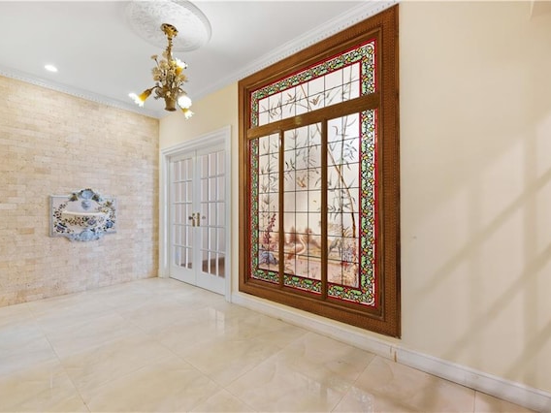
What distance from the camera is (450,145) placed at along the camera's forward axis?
2.03 m

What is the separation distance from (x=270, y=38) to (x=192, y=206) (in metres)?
2.75

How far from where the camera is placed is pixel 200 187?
14.0 ft

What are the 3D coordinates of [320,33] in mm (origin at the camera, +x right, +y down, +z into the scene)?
(453, -1755, 2658)

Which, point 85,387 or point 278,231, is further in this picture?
point 278,231

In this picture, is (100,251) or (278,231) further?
(100,251)

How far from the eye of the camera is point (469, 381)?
1917 mm

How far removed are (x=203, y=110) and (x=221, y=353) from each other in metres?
3.34

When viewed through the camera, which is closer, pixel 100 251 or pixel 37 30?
pixel 37 30

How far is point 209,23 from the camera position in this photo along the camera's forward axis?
250 cm

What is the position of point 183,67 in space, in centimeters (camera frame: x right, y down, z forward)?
(-82, -124, 230)

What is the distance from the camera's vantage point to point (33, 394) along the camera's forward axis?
1.74m

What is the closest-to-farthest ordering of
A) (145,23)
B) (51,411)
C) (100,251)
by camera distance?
(51,411)
(145,23)
(100,251)

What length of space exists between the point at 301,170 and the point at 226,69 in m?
1.74

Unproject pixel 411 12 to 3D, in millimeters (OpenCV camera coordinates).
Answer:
(1122, -1606, 2184)

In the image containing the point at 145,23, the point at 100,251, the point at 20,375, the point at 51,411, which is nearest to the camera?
the point at 51,411

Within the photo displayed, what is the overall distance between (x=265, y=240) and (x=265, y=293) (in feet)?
2.07

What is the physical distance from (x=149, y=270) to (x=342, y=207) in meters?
3.83

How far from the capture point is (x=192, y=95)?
407cm

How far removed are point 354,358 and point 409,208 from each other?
4.43ft

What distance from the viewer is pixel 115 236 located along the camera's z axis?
429cm

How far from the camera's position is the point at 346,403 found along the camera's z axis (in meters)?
1.72

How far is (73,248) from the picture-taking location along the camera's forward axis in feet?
12.6
